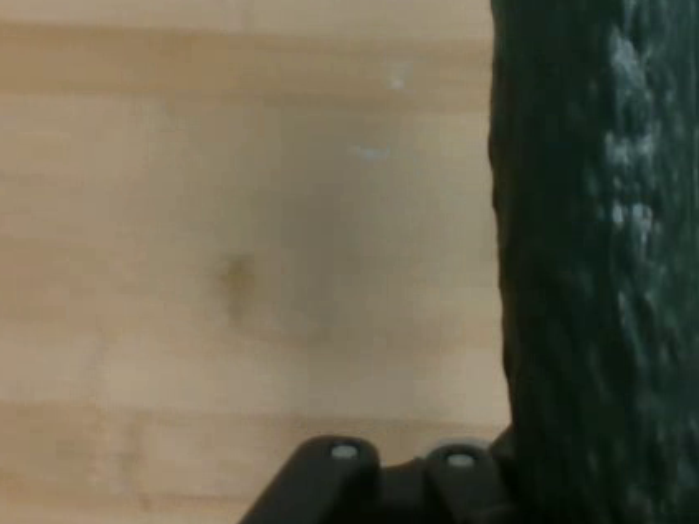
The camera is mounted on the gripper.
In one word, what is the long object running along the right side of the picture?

Cucumber

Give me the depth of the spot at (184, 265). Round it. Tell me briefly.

Close to 30 cm.

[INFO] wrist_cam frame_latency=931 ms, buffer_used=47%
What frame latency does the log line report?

The log line reports a frame latency of 931 ms.

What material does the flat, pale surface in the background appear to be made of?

Light-coloured wood

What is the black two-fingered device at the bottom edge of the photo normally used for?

It is normally used for grasping and holding objects.

